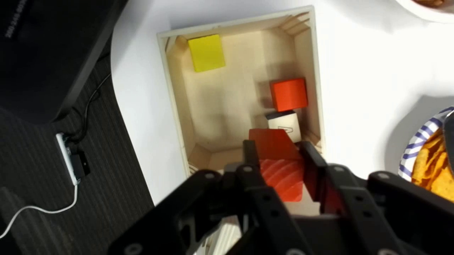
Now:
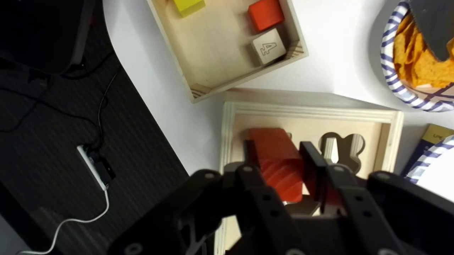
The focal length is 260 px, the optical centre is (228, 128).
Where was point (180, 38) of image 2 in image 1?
[189, 93]
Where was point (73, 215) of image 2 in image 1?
[36, 203]
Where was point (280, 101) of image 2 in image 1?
hidden
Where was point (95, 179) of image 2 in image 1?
[67, 171]
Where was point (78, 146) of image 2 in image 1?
[57, 134]
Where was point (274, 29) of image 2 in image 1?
[294, 114]
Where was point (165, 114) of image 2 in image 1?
[154, 167]
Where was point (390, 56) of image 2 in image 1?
[409, 170]
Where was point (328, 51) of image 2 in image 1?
[344, 142]
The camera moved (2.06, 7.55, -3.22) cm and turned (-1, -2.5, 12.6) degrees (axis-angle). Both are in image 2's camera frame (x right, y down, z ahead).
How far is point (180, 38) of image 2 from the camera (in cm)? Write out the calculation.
In image 1: (189, 93)
Lens distortion: small
Corrected for the turn = (189, 93) rotated by (1, 2.5, -12.6) degrees = (193, 97)
Disparity in y = 97 - 38 = 59 px
Pixels from centre = 97 - 128 = -31 px
Depth = (focal length * move down - pixels from centre * move ahead) / disparity = (260 * 7.55 - (-31) * (-3.22)) / 59 = (1963 - 99.82) / 59 = 1863.18 / 59 = 31.6 cm
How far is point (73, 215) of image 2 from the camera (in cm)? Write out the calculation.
In image 1: (36, 203)
Lens distortion: small
Corrected for the turn = (36, 203) rotated by (1, 2.5, -12.6) degrees = (73, 233)
Disparity in y = 233 - 215 = 18 px
Pixels from centre = 233 - 128 = 105 px
Depth = (focal length * move down - pixels from centre * move ahead) / disparity = (260 * 7.55 - 105 * (-3.22)) / 18 = (1963 - (-338.1)) / 18 = 2301.1 / 18 = 127.8 cm
